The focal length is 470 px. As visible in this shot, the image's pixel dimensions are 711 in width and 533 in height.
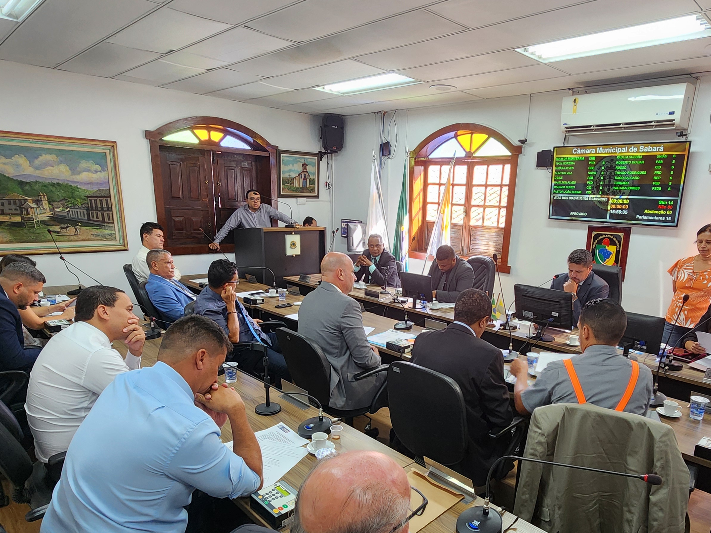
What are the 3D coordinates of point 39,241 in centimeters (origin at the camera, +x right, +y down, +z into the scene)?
(-341, -19, 562)

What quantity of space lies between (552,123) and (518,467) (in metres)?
4.39

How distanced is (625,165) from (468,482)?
4118 millimetres

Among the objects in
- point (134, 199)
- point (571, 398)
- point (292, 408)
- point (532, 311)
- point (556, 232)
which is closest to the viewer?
point (571, 398)

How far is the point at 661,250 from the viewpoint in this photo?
442cm

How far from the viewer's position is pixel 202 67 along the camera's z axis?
5090 mm

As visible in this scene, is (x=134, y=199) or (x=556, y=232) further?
(x=134, y=199)

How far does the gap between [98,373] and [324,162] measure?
6355 millimetres

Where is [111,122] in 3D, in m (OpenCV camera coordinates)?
(-2.74, -1.57, 6.02)

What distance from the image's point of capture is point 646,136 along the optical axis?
450 centimetres

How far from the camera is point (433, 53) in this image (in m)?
4.05

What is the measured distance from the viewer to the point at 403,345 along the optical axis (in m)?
3.29

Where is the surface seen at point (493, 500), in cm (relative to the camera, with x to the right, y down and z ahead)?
(70, 119, 215)

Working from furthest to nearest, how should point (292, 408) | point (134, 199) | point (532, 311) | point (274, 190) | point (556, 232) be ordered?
point (274, 190)
point (134, 199)
point (556, 232)
point (532, 311)
point (292, 408)

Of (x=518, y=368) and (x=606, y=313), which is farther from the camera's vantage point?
(x=518, y=368)

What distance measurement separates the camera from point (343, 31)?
145 inches

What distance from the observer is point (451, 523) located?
1.34 m

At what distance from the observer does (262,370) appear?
383cm

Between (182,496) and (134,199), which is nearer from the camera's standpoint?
(182,496)

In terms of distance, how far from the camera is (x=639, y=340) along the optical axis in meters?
2.88

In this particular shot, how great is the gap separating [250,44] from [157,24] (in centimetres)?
68

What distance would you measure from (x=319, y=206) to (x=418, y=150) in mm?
2028

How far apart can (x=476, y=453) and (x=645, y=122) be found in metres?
3.70
